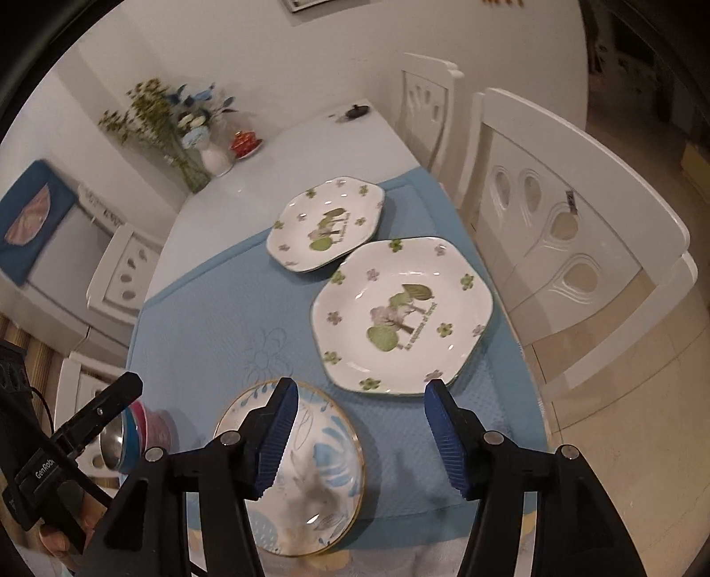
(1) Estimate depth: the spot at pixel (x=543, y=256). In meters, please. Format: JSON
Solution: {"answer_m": 0.252}
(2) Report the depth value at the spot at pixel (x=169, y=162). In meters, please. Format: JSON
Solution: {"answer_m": 0.650}
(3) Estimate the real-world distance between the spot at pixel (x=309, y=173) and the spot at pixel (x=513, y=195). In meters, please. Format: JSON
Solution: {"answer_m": 0.412}
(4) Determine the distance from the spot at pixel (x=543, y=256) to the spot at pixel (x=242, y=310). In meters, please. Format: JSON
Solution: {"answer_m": 0.400}
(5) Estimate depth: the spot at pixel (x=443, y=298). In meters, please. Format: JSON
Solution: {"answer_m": 0.270}
